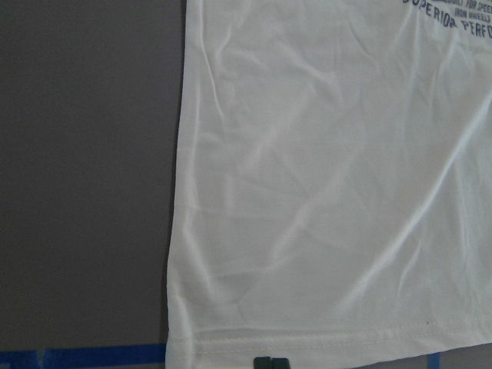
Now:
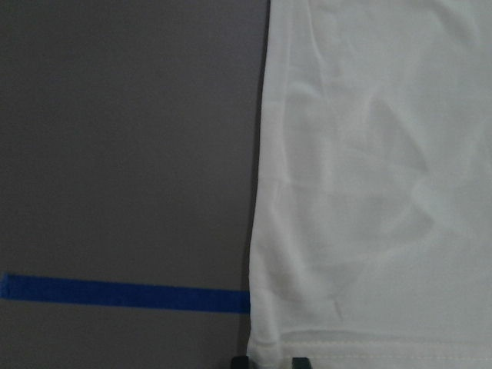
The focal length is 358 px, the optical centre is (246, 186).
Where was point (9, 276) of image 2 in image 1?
[51, 351]
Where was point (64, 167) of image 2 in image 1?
[89, 258]
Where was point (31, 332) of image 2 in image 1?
out of view
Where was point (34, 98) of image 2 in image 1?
[63, 206]
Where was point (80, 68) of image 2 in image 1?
[98, 180]
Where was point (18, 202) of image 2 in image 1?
[53, 290]
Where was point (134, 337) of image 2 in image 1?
out of view
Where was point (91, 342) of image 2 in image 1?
out of view
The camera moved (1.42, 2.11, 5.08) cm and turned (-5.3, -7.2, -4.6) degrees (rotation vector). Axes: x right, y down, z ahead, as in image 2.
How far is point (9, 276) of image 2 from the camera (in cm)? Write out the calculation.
In image 1: (51, 351)
Lens distortion: small
With the camera's turn undone = (51, 351) rotated by (5.3, 7.2, 4.6) degrees = (101, 292)
Shift in x = 101 - 9 = 92 px
Pixels from centre = 101 - 246 = -145 px
Depth = (focal length * move right - pixels from centre * move ahead) / shift = (358 * 1.42 - (-145) * 5.08) / 92 = (508.36 - (-736.6)) / 92 = 1244.96 / 92 = 13.5 cm
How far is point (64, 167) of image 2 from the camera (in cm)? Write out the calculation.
In image 1: (89, 258)
Lens distortion: small
With the camera's turn undone = (89, 258) rotated by (5.3, 7.2, 4.6) degrees = (138, 211)
Shift in x = 138 - 64 = 74 px
Pixels from centre = 138 - 246 = -108 px
Depth = (focal length * move right - pixels from centre * move ahead) / shift = (358 * 1.42 - (-108) * 5.08) / 74 = (508.36 - (-548.64)) / 74 = 1057 / 74 = 14.3 cm
